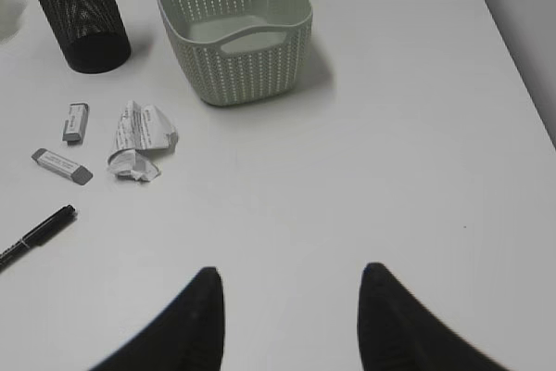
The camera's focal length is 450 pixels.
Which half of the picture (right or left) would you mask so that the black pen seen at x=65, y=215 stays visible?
Right.
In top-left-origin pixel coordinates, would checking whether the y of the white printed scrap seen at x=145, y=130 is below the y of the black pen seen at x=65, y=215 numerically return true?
Yes.
